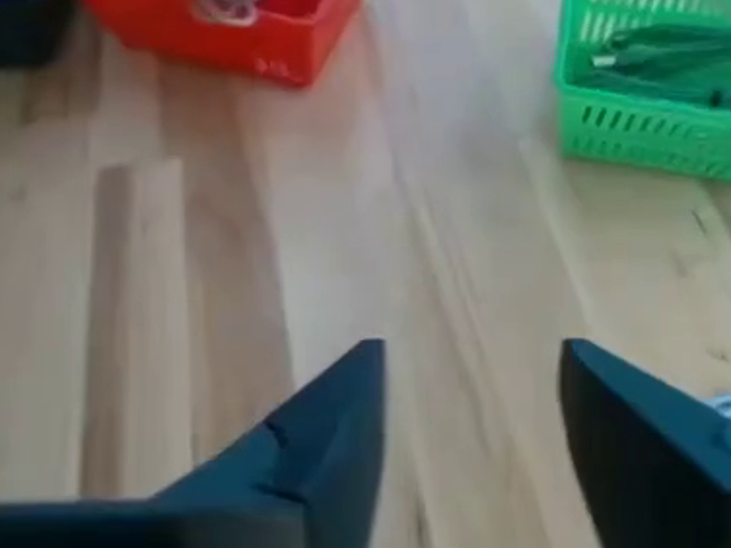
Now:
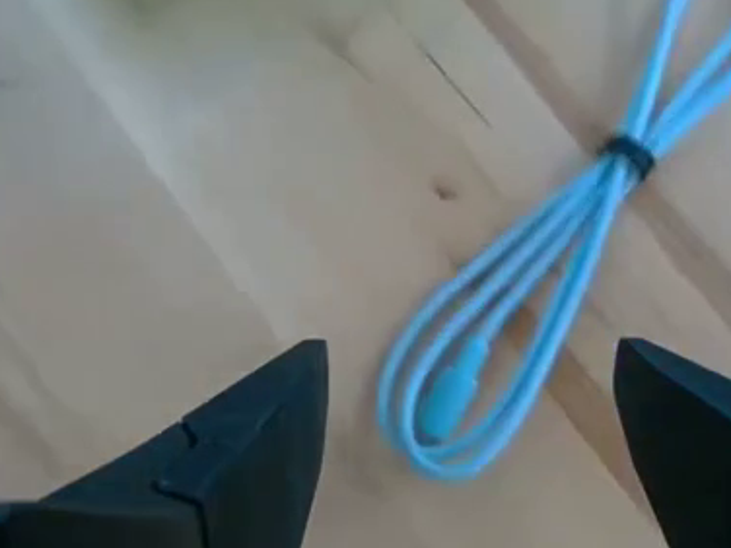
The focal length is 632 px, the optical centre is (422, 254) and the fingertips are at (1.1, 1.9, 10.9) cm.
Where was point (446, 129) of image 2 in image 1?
[728, 327]
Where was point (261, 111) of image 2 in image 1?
[634, 285]
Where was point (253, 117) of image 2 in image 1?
[629, 286]
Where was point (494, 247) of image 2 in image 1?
out of view
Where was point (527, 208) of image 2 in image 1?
out of view
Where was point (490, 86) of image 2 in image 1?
out of view
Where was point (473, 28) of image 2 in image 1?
out of view
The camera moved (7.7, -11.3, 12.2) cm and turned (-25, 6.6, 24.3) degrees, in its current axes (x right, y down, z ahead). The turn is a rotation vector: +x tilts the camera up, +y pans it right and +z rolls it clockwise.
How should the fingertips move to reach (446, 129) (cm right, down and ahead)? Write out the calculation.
Match in image 1: (728, 327)
Lens distortion: small
Without the rotation = (728, 327) rotated by (25, -6.6, -24.3) degrees = (609, -72)
Parallax in y = -72 - 129 = -201 px
Pixels from centre = -72 - 254 = -326 px
Depth = (focal length * move down - pixels from centre * move ahead) / parallax = (632 * (-11.3) - (-326) * 12.2) / (-201) = (-7141.6 - (-3977.2)) / (-201) = -3164.4 / (-201) = 15.7 cm
Right of the camera = (x - centre x) * depth / focal length = (446 - 422) * 15.7 / 632 = 0.6 cm
Down from the camera = (y - centre y) * depth / focal length = (129 - 254) * 15.7 / 632 = -3.1 cm
From the fingertips = (right, down, depth) - fingertips = (0.6, -3.1, 15.7) - (1.1, 1.9, 10.9) = (-0.5, -5.0, 4.8) cm
Would closing now pinch that exact spot? no
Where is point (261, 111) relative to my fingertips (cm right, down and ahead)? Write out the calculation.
Match in image 1: (634, 285)
Lens distortion: small
Without the rotation = (634, 285) rotated by (25, -6.6, -24.3) degrees = (507, -77)
Parallax in x = 507 - 261 = 246 px
Pixels from centre = 507 - 422 = 85 px
Depth = (focal length * move right - pixels from centre * move ahead) / parallax = (632 * 7.7 - 85 * 12.2) / 246 = (4866.4 - 1037) / 246 = 3829.4 / 246 = 15.6 cm
Right of the camera = (x - centre x) * depth / focal length = (261 - 422) * 15.6 / 632 = -4.0 cm
Down from the camera = (y - centre y) * depth / focal length = (111 - 254) * 15.6 / 632 = -3.5 cm
From the fingertips = (right, down, depth) - fingertips = (-4.0, -3.5, 15.6) - (1.1, 1.9, 10.9) = (-5.1, -5.4, 4.7) cm
Would closing now pinch that exact spot? no
